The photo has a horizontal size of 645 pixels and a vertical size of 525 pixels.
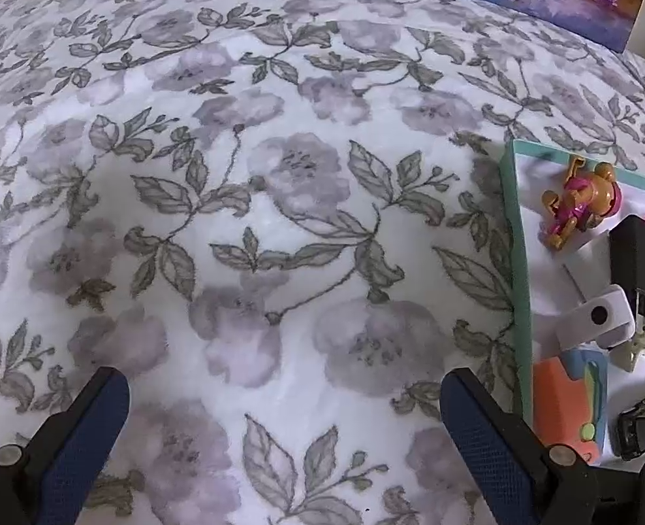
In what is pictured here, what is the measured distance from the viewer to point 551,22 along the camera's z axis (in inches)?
15.76

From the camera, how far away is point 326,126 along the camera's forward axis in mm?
290

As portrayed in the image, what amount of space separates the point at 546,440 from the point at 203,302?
8.49 inches

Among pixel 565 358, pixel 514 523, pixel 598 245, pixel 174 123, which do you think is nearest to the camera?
pixel 514 523

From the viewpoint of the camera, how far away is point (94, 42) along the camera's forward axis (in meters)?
0.347

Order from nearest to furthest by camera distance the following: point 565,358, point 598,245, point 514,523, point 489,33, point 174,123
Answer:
point 514,523 < point 565,358 < point 598,245 < point 174,123 < point 489,33

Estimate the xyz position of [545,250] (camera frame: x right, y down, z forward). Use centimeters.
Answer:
(15.7, -0.8, 25.0)

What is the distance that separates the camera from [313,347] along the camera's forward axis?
220 millimetres

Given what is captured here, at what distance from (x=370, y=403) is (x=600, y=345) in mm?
144

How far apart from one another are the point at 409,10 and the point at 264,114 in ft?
0.761

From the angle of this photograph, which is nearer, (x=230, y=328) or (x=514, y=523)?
(x=514, y=523)

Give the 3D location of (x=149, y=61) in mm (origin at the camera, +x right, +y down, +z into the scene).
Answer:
(-163, -195, 326)

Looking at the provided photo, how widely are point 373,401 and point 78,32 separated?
0.500m

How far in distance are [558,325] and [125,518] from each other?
27.1 centimetres

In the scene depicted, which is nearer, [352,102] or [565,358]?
[565,358]

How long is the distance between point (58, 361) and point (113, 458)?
7.1 centimetres

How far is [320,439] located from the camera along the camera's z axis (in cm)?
19.8

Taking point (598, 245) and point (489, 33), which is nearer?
point (598, 245)

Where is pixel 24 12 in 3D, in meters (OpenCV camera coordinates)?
(-0.456, -0.399, 0.405)

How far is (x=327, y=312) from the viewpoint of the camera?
229mm

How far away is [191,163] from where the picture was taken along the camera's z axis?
27.1 centimetres

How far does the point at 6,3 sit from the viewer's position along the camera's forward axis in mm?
433

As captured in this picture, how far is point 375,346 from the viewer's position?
0.222 meters
